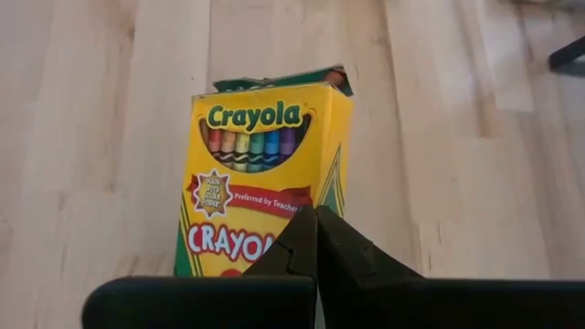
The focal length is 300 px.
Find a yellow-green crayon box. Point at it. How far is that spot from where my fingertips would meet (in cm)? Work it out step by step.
Where the fingertips would meet: at (318, 216), depth ~ 10.9 cm
Yellow-green crayon box: at (260, 178), depth ~ 12.3 cm
Forward = object depth - fingertip depth = 12.3 - 10.9 = 1.4 cm
Right of the fingertips ~ -2.2 cm
Down from the fingertips ~ -1.3 cm
Total distance = sqrt(forward**2 + right**2 + down**2) = sqrt(1.4**2 + (-2.2)**2 + (-1.3)**2) = 2.9 cm
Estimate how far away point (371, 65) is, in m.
0.22
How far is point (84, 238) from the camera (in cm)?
15.6
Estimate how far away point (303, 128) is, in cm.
11.7
